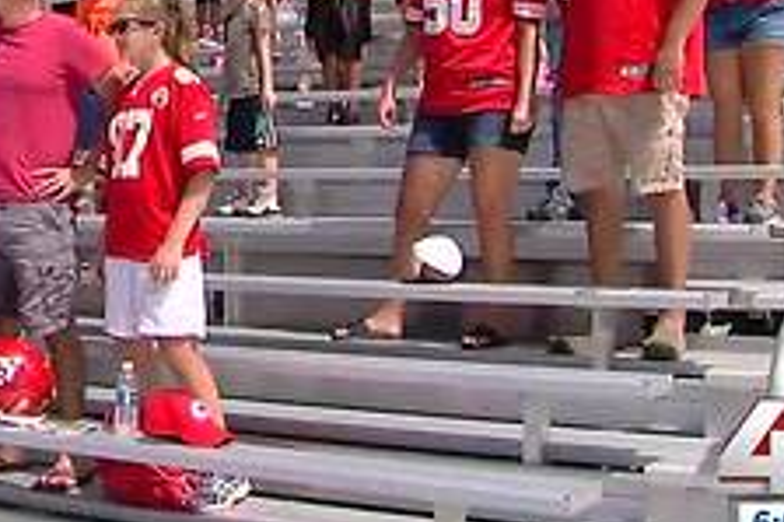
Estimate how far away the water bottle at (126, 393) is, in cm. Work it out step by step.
Edges: (124, 359), (124, 435)
Actual span ≈ 23.8 cm
Apparent span = 435 − 359 = 76 px
Focal length ≈ 1750 px
Depth = focal length × actual span / apparent span = 1750 × 23.8 / 76 = 548.0 cm
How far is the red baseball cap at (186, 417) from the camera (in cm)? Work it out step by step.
Edges: (138, 416), (233, 435)
Actual span ≈ 28.1 cm
Apparent span = √((233 − 138)² + (435 − 416)²) = 97 px
Depth = focal length × actual span / apparent span = 1750 × 28.1 / 97 = 507.0 cm
